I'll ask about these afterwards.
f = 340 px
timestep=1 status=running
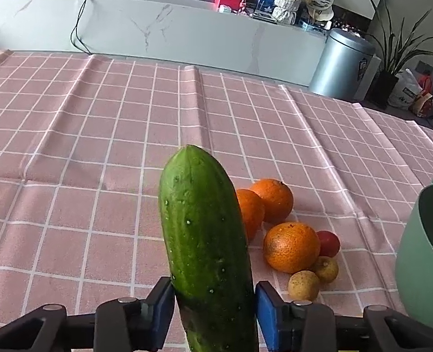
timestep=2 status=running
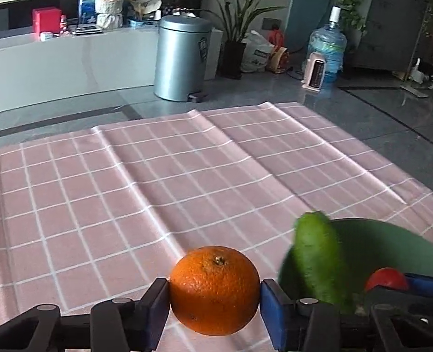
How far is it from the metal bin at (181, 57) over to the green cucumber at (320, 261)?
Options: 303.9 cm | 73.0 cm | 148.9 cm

148.9 cm

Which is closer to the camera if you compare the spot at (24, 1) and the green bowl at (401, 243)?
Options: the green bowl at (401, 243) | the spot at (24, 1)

the green bowl at (401, 243)

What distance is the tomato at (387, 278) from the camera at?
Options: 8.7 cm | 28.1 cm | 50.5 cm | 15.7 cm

15.7 cm

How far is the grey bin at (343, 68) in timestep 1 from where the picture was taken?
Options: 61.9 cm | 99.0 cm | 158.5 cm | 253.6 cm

158.5 cm

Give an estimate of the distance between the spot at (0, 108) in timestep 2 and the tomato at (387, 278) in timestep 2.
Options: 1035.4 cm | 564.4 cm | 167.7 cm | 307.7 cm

167.7 cm

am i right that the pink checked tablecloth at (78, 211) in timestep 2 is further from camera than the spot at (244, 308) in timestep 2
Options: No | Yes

Yes

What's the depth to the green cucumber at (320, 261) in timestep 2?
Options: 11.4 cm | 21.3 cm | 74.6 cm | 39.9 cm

21.3 cm

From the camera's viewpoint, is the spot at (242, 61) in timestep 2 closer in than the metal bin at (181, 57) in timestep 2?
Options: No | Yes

No

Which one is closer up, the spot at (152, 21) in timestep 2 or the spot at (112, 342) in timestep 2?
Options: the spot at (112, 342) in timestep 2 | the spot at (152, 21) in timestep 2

the spot at (112, 342) in timestep 2

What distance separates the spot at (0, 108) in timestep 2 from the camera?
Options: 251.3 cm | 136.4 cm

136.4 cm

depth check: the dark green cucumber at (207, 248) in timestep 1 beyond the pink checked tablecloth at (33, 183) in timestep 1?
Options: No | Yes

No

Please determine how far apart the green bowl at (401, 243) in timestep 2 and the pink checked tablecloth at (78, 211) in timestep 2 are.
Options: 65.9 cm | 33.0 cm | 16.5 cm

33.0 cm

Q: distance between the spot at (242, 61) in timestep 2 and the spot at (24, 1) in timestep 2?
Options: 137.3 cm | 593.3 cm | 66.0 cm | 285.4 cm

137.3 cm

